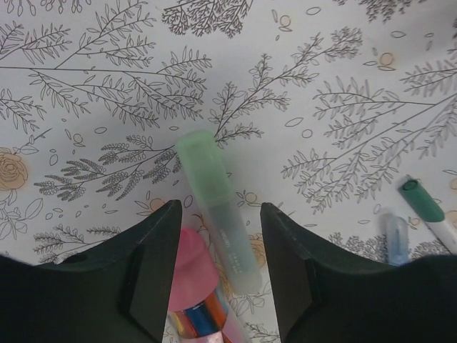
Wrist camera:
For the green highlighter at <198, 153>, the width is 0.9 inches.
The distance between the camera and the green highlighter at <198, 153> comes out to 6.5 inches.
